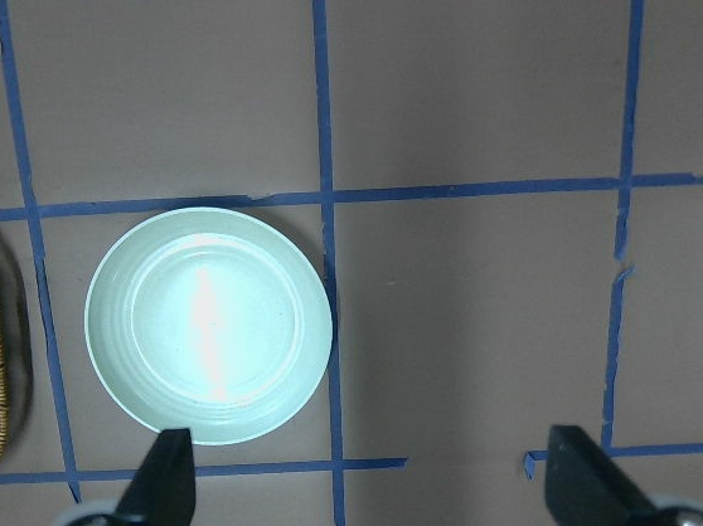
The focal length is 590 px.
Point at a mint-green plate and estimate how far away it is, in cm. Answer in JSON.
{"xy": [208, 326], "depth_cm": 49.0}
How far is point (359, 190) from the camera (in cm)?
47.3
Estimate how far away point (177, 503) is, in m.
0.130
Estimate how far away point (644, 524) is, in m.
0.107
